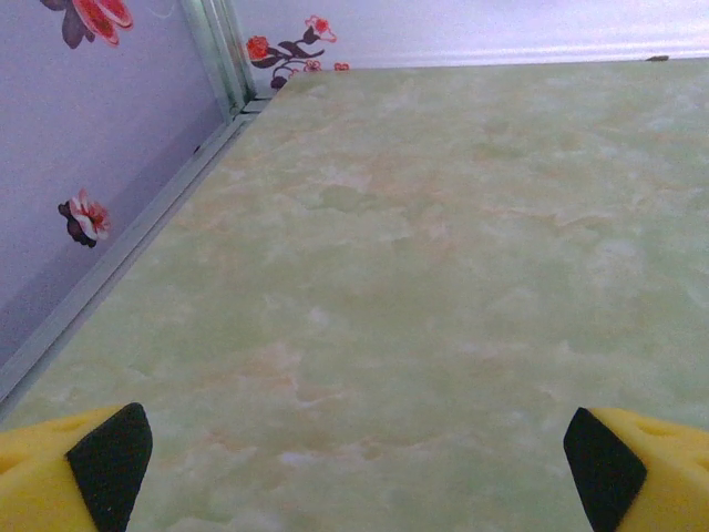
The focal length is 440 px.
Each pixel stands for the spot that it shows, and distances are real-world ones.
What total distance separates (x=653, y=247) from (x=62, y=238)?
0.385 m

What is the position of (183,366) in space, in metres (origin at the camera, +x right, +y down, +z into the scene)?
(-0.084, 0.049, 0.212)

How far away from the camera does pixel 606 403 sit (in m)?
0.170

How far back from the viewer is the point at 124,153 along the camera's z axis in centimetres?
36.7

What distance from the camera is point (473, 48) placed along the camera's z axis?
403 millimetres

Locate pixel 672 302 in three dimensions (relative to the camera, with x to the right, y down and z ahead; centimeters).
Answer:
(14.7, 1.7, 19.9)

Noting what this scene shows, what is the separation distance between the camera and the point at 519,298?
0.213m

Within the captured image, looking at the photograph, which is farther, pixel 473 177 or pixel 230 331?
pixel 473 177

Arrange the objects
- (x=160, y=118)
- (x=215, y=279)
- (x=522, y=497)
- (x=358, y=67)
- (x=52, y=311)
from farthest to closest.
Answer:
(x=358, y=67)
(x=160, y=118)
(x=52, y=311)
(x=215, y=279)
(x=522, y=497)

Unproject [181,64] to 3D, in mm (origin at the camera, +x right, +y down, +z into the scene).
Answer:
(-169, -195, 420)

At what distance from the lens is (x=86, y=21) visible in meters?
0.322

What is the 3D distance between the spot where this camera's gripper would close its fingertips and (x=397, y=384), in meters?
0.099

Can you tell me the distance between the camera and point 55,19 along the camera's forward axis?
300mm

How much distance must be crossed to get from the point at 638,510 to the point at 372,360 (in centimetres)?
13.4

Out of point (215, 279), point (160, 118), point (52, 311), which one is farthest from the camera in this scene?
point (160, 118)

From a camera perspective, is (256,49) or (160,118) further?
(256,49)

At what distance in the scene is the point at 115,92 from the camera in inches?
13.87

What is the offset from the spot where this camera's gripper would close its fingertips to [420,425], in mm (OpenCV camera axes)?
(25, 35, 80)

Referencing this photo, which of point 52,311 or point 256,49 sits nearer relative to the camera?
point 52,311

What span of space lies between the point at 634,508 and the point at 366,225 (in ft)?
0.688

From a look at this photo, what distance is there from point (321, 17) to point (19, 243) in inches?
12.80

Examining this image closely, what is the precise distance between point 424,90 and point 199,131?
0.234 metres

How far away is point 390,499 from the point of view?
0.517 feet

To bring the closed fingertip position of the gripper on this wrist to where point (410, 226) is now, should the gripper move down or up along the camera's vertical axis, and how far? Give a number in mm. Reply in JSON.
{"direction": "up", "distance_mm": 53}

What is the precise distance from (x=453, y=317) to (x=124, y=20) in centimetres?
35.7

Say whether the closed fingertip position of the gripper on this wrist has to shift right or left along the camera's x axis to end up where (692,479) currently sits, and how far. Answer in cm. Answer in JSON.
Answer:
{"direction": "right", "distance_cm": 4.7}

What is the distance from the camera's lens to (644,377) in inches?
6.93
